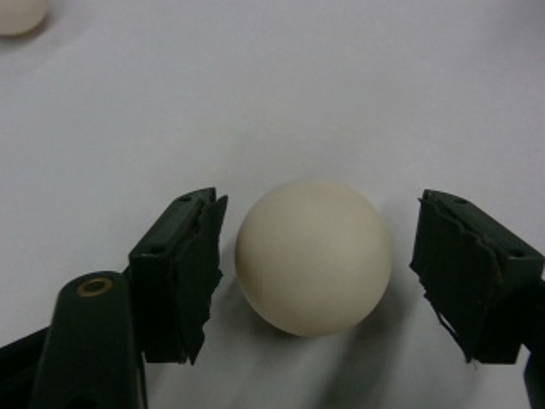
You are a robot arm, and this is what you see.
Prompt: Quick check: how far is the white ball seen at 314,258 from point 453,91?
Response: The distance is about 11.1 cm.

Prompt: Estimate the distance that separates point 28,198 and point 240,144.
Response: I'd say 7.6 cm.

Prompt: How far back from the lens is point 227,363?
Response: Point 227,363 sits about 10.3 cm away.

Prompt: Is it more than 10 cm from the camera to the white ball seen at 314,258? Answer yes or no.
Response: no

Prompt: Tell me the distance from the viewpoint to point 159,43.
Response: Roughly 16.5 cm.

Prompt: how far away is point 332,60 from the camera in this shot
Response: I'd estimate 15.7 cm.

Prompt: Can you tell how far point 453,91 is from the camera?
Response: The depth is 14.7 cm.

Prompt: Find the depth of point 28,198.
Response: It's 13.0 cm away.

